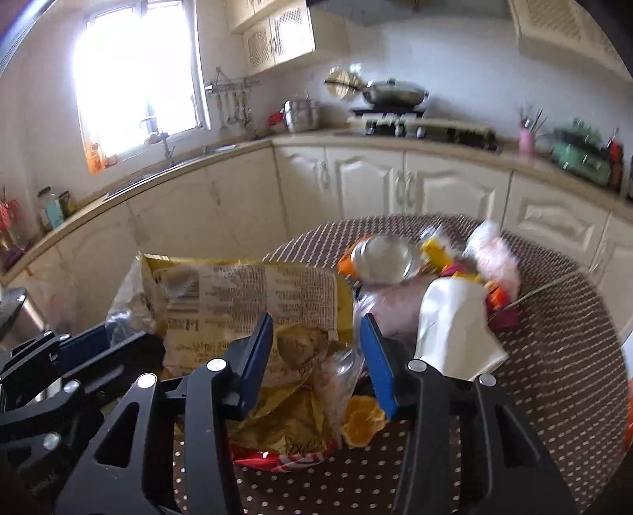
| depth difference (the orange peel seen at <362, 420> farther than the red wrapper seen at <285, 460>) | 0.036m |
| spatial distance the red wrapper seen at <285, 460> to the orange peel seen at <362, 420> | 0.064m |
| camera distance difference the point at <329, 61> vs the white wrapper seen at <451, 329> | 1.138m |
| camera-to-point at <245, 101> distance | 1.582m |
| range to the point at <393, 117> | 0.941m |
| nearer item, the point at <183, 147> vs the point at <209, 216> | the point at <209, 216> |
